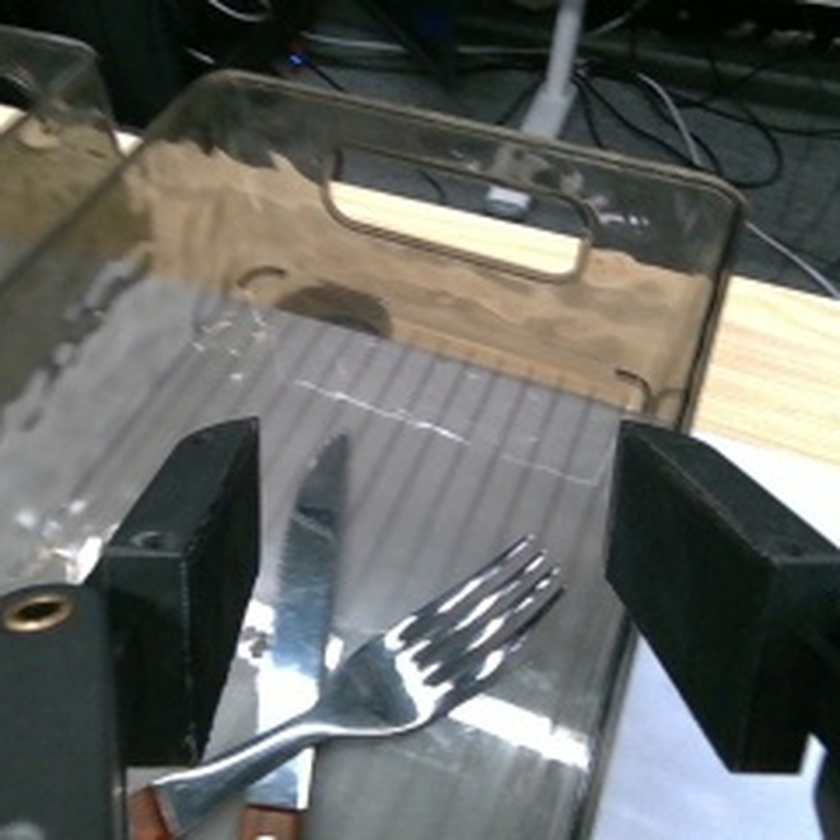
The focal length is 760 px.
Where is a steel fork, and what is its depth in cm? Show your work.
Position in the image: (414, 659)
Opposite edges: (340, 662), (388, 736)
Size in the image = √((388 − 340)² + (736 − 662)²) = 88 px
Real size ≈ 2.1 cm
Depth = focal length × real size ÷ size in the image = 760 × 2.1 ÷ 88 = 18.1 cm
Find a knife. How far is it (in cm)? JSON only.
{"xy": [309, 561], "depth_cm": 20.9}
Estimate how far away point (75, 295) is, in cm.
19.9
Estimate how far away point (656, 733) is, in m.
0.181
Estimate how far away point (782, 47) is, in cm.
158.7
